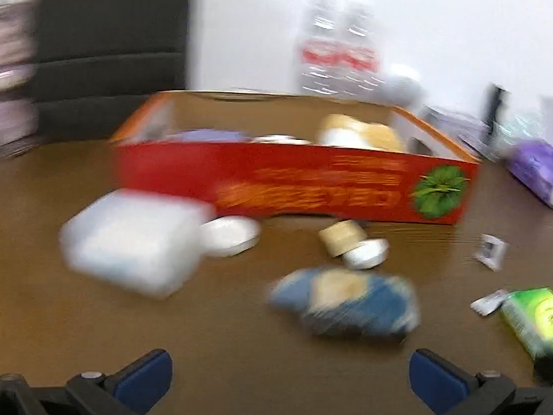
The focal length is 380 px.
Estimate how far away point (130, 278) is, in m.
0.224
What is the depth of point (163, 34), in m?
0.418
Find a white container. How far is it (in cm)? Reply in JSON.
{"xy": [129, 244], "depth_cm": 21.7}
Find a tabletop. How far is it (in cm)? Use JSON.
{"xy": [19, 304], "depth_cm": 20.6}
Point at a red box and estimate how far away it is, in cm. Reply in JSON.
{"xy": [294, 184], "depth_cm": 30.7}
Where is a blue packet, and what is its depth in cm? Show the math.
Position in the image: (344, 304)
Endpoints: (267, 297), (418, 307)
Size in the image = sqrt((418 - 267)^2 + (307 - 297)^2) = 151 px
True size: about 9.7 cm
Distance from the camera = focal length * true size / size in the image = 380 * 9.7 / 151 = 24.4 cm
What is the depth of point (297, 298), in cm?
23.1
